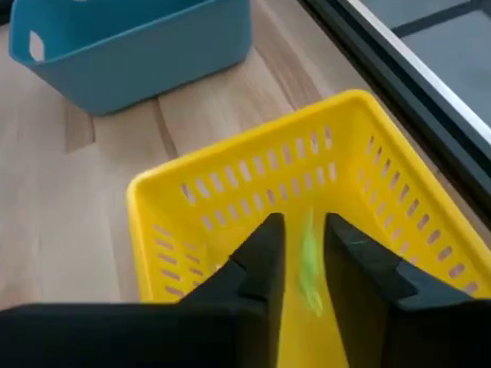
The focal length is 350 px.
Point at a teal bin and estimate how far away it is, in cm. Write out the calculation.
Position in the image: (137, 39)
Opposite edges: (10, 50), (248, 50)
Size in pixels = 248 - 10 = 238 px
Actual size ≈ 14.6 cm
Distance from the camera = focal length · actual size / size in pixels = 350 · 14.6 / 238 = 21.5 cm
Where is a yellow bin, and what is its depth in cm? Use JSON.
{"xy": [328, 160], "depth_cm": 17.3}
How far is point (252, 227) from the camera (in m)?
0.184
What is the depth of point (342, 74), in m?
0.238
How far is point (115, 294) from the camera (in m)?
0.181
